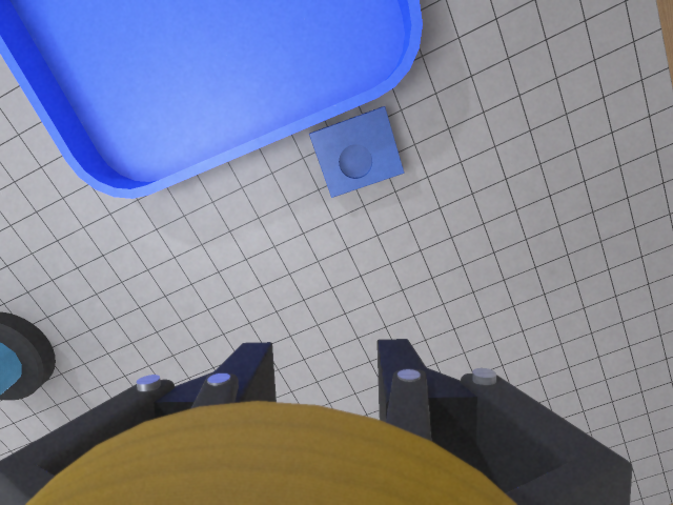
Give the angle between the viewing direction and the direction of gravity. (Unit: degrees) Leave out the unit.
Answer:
20
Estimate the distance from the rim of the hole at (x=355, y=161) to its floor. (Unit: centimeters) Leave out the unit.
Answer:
0.6
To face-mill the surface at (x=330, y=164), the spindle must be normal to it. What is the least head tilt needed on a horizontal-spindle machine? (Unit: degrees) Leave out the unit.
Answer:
90
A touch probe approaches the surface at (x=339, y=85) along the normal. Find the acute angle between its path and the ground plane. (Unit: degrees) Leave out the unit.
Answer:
90
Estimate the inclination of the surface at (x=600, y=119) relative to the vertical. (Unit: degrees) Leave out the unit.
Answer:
90
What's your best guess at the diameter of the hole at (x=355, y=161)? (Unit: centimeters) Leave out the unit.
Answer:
2.7
